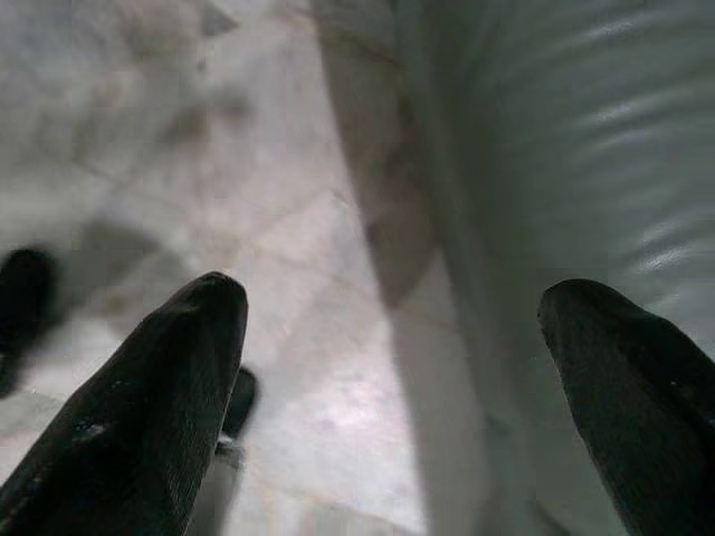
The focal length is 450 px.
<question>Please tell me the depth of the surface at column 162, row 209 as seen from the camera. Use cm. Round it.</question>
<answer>62 centimeters</answer>
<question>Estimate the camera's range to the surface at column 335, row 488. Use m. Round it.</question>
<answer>0.66 meters</answer>
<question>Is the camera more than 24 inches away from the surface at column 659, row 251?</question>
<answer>no</answer>
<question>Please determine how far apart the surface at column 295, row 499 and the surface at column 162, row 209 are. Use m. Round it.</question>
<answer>0.45 meters</answer>
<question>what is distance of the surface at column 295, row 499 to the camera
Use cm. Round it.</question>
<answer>65 centimeters</answer>
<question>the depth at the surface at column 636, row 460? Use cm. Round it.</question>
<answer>7 centimeters</answer>
